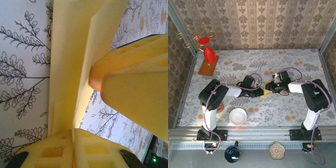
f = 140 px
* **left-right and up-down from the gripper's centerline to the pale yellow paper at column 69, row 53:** 0 centimeters to the left, then 5 centimeters up.
